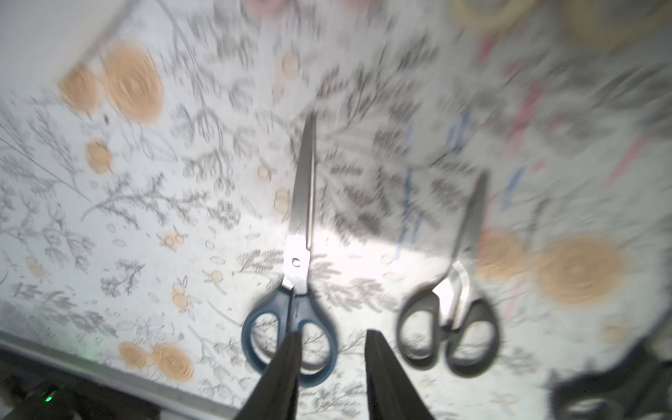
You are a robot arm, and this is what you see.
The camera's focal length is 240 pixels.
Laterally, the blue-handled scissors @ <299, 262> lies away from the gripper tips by 2.3cm to the left.
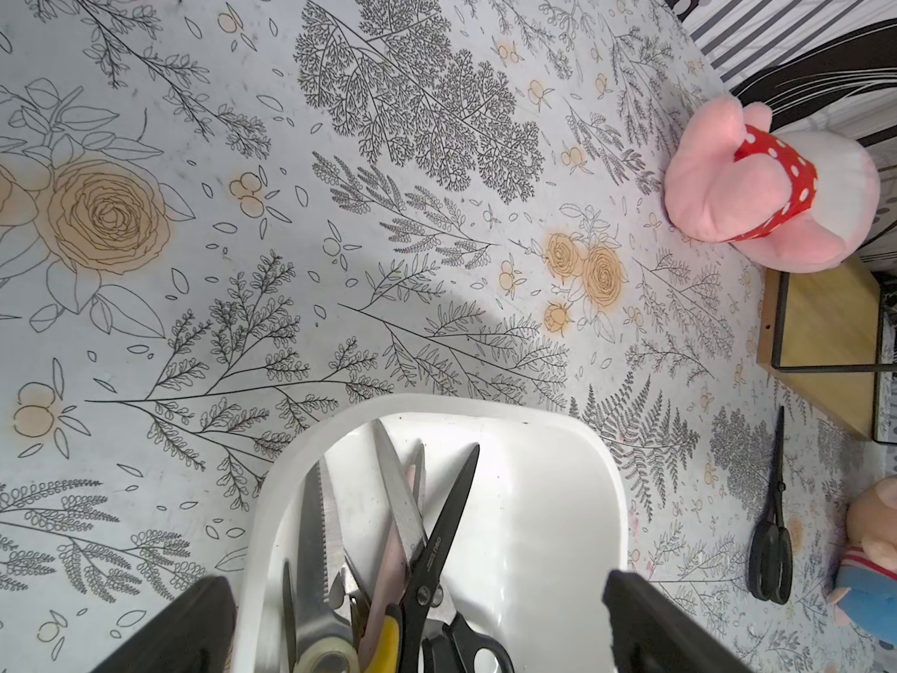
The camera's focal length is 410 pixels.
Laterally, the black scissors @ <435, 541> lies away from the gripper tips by 1.1cm to the right.
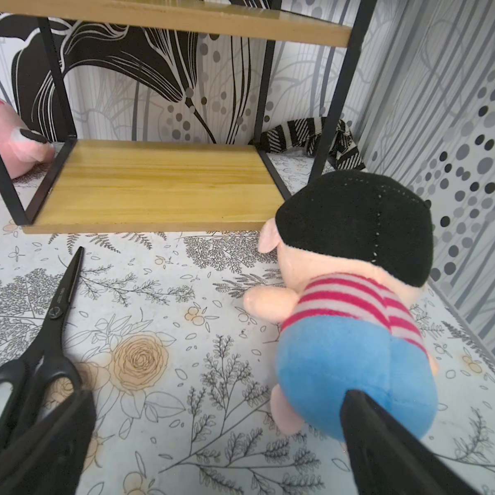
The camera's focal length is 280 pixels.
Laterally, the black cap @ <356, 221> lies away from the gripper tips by 9.0cm to the right.
